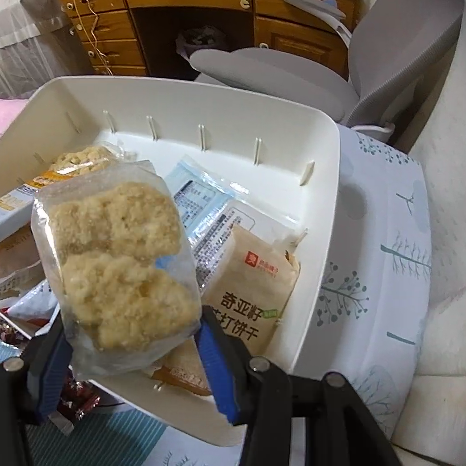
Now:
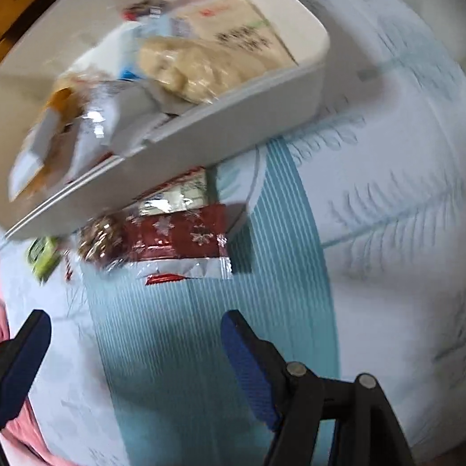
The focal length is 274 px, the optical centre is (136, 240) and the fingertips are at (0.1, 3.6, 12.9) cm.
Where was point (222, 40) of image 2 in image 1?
[221, 305]
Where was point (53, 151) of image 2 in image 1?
[9, 242]
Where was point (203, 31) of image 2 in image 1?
[220, 277]
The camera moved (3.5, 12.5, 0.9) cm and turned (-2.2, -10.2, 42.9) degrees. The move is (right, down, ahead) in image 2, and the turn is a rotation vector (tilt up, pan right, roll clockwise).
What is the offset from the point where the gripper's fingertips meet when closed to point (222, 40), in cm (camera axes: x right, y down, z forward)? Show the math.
Same point in image 1: (221, 305)
Lens distortion: too large to triangulate
Depth by eye ≈ 15.7 cm
Right of the camera ≈ 6.4 cm
Down from the camera ≈ -15.0 cm
From the fingertips = (right, down, depth) - fingertips = (6.4, -15.0, 15.7) - (0.1, 3.6, 12.9) = (6.3, -18.6, 2.8) cm
Would the fingertips close on that exact spot? no
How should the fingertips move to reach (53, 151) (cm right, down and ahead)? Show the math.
Same point in image 1: (9, 242)
Lens distortion: too large to triangulate
Depth by eye ≈ 22.6 cm
Right of the camera ≈ -7.4 cm
Down from the camera ≈ -7.9 cm
From the fingertips = (right, down, depth) - fingertips = (-7.4, -7.9, 22.6) - (0.1, 3.6, 12.9) = (-7.5, -11.5, 9.7) cm
Would the fingertips close on that exact spot? no
